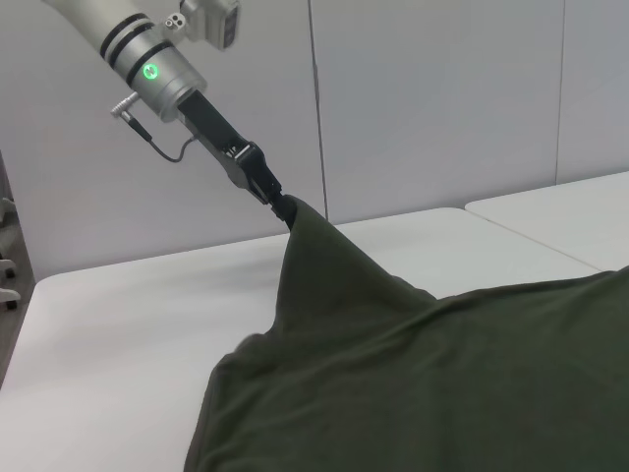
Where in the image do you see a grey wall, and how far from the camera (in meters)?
(442, 98), 0.871 meters

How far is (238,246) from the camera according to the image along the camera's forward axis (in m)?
0.820

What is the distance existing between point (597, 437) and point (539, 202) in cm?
55.9

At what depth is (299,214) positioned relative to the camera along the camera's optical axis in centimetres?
58.9

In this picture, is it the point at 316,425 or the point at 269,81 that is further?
the point at 269,81

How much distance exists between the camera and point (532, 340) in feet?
1.649

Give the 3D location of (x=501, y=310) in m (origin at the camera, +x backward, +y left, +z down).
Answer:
(-0.552, -0.167, 0.067)

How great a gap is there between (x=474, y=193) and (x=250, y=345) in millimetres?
540

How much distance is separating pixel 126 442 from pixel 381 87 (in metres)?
0.584

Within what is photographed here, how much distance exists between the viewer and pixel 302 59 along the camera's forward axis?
0.789m

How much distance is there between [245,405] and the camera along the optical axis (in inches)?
17.44

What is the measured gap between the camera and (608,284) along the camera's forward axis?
57.8cm

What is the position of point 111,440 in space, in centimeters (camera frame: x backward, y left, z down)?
(-43.5, 15.2, 14.7)

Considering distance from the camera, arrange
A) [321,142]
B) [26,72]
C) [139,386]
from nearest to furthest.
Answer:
[139,386] < [26,72] < [321,142]

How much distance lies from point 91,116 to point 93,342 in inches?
11.81

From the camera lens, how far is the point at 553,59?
0.905 metres

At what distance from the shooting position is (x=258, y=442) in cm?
39.9

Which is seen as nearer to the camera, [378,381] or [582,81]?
[378,381]
